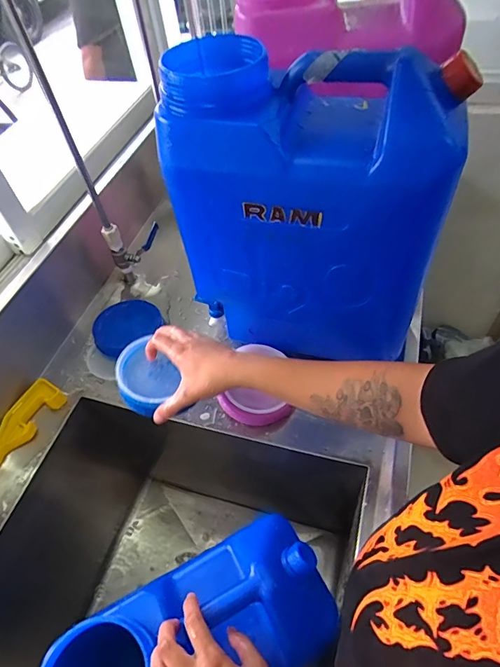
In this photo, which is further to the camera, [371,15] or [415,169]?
[371,15]

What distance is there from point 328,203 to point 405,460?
42.1 cm

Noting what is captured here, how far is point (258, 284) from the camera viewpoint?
55.2 cm

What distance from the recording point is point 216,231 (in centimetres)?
50.9

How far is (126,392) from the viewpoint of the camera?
538 millimetres

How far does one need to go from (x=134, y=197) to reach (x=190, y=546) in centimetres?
75.8

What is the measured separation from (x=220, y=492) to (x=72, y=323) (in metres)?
0.459

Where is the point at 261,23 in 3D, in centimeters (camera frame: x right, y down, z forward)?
(1.6, -44.2, 60.2)

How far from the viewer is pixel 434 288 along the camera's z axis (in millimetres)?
1245

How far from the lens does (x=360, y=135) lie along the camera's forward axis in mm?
438

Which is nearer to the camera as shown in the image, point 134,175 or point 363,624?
point 363,624

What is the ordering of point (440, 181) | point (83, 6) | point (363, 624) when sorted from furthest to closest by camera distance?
point (83, 6)
point (440, 181)
point (363, 624)

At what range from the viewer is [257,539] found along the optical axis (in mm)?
533

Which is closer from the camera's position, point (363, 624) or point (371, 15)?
point (363, 624)

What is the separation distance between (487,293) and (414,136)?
1.025 meters

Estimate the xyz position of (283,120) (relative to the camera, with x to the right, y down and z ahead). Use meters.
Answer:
(0.035, -0.217, 0.430)

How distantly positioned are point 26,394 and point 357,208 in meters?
0.564

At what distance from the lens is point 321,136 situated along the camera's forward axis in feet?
1.467

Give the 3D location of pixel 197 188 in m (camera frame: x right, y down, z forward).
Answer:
(-0.058, -0.162, 0.470)

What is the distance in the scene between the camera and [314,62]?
40.7 centimetres

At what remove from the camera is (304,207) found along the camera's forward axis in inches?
17.61

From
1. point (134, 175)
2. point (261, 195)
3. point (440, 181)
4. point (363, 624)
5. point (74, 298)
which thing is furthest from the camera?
point (134, 175)

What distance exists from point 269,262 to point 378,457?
1.007 ft
